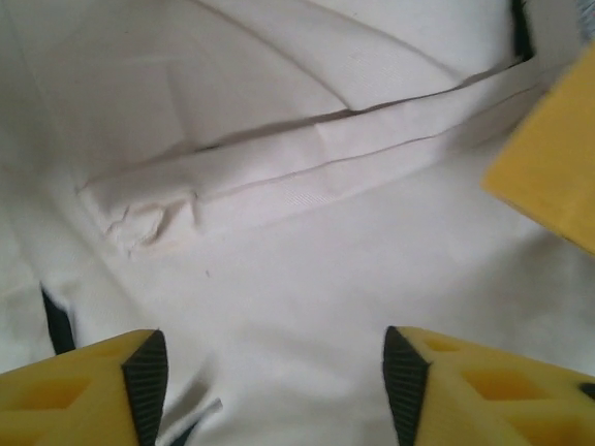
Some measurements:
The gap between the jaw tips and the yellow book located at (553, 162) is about 14.5 centimeters.
